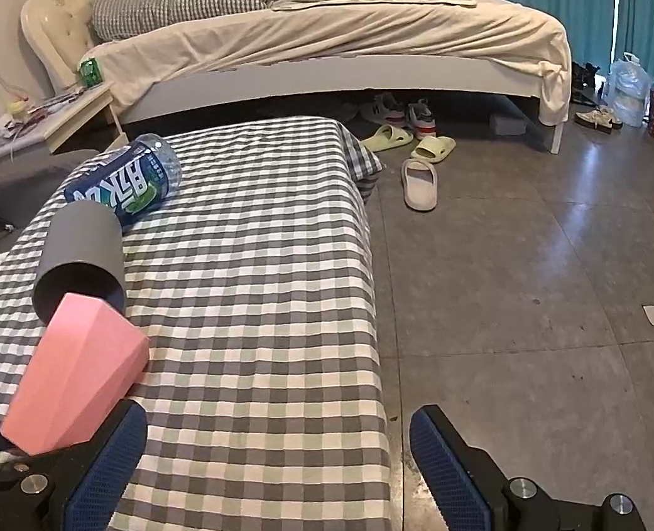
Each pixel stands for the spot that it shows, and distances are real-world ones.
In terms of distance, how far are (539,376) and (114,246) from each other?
0.837m

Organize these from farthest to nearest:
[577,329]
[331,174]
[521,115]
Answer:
[521,115] > [577,329] > [331,174]

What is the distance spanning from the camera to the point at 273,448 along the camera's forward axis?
7.30 inches

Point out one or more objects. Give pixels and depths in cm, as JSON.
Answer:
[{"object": "bed", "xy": [331, 37], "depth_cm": 122.7}, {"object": "pink cup", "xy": [80, 376], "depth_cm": 16.8}, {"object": "blue-labelled bottle", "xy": [124, 184], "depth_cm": 32.1}]

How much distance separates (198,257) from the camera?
0.304 m

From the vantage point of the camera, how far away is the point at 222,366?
0.226 metres

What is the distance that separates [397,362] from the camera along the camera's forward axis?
2.647 ft

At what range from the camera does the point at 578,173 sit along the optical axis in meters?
1.360

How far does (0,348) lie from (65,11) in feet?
5.688

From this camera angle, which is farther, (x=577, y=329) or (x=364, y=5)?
(x=364, y=5)

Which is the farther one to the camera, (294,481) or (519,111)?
(519,111)

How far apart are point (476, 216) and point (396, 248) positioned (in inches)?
12.31

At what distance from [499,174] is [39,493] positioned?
1.520 meters

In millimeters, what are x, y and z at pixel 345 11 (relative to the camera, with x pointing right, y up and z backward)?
(93, 911, -1173)

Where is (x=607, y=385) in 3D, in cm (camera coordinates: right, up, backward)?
(66.9, -25.4, -69.8)

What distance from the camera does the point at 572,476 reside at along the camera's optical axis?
1.862 feet

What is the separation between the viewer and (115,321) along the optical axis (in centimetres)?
19.8

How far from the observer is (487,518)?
62 millimetres
